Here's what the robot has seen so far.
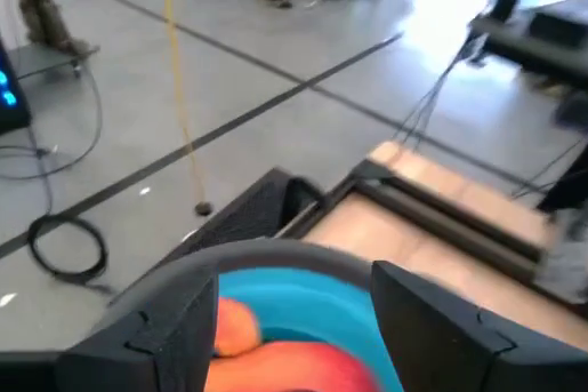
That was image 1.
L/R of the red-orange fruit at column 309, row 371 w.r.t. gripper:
right
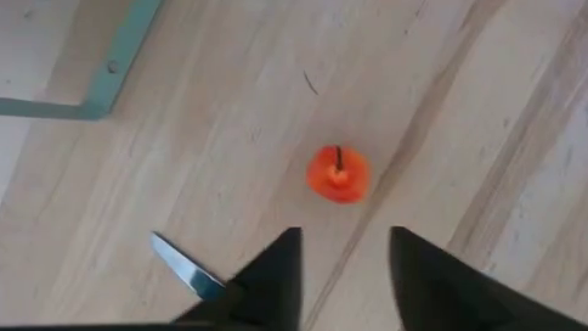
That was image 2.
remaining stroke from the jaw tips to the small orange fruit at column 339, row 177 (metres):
0.077
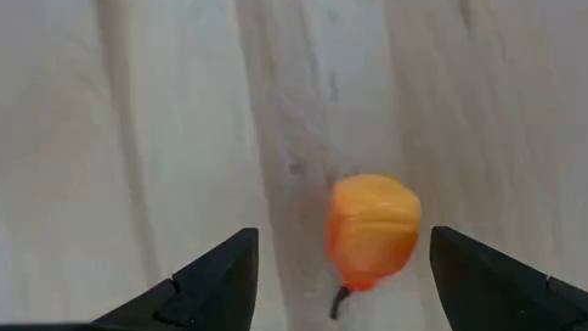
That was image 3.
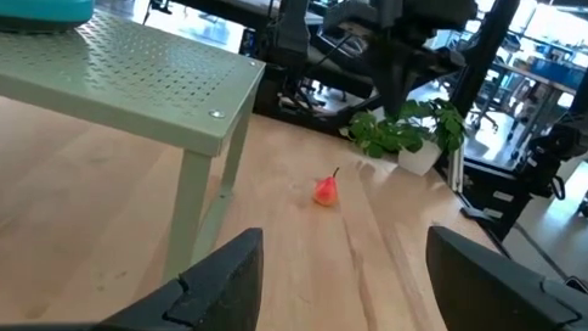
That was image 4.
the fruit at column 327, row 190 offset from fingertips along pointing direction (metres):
0.364
